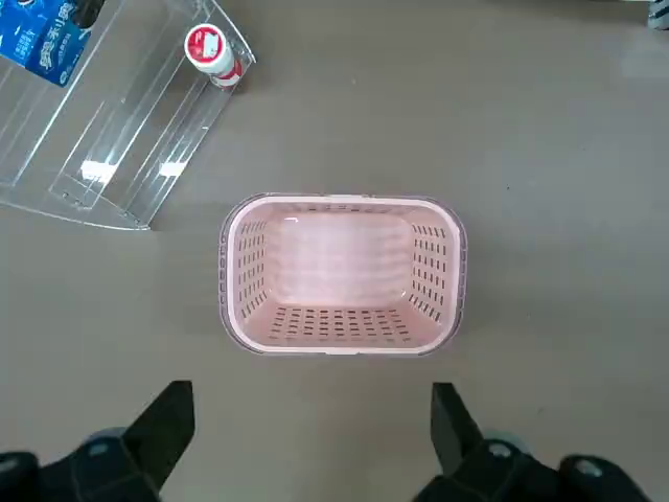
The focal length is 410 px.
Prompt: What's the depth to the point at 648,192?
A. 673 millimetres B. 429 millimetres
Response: A.

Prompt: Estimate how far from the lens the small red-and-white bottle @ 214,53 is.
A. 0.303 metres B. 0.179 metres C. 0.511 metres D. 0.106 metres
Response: C.

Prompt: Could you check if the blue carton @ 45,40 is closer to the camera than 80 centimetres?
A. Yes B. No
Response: A.

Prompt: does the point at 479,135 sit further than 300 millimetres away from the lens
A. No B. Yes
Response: B.

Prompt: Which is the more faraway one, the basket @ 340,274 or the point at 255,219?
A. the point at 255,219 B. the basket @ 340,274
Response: B.

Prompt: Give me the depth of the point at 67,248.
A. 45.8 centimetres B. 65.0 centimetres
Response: B.

